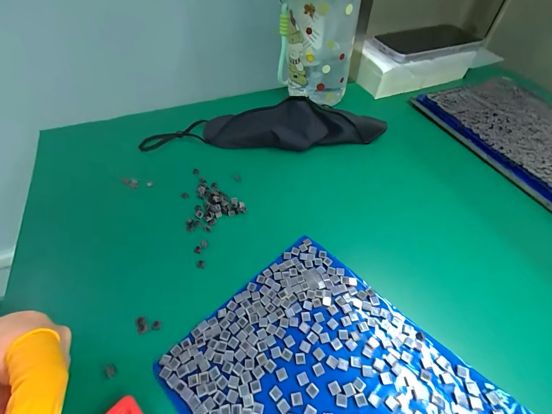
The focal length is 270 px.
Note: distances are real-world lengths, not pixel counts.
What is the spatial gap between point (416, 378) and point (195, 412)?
0.14 metres

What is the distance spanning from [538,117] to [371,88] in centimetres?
20.4

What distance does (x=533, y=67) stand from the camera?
46.9 centimetres

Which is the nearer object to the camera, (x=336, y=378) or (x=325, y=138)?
(x=336, y=378)

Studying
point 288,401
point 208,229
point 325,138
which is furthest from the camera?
point 325,138

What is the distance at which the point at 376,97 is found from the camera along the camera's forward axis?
0.40 meters

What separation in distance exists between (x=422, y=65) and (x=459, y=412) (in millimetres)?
399

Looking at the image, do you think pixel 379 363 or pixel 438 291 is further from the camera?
pixel 438 291

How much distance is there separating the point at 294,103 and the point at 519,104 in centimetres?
29.2

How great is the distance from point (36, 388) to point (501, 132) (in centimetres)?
44.9

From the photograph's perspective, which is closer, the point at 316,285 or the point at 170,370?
the point at 170,370

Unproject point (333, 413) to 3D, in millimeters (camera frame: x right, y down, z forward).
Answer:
(34, 123, 161)

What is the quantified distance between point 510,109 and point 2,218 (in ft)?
2.92

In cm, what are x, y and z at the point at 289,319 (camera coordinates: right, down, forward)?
(1.0, 8.1, 19.5)

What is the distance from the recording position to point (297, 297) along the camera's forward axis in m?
0.20

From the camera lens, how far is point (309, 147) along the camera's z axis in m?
0.32

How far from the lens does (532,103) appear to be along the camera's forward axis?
351 mm

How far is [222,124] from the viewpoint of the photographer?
324 mm

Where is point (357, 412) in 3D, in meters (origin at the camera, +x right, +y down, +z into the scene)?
(0.048, 0.122, 0.161)

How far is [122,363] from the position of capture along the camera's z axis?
0.18 m

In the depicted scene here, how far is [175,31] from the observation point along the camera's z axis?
77.9cm

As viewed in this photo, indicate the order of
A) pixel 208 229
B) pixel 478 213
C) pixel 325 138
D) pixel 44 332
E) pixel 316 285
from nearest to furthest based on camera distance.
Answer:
pixel 44 332 → pixel 316 285 → pixel 208 229 → pixel 325 138 → pixel 478 213

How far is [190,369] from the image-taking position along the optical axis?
0.18m
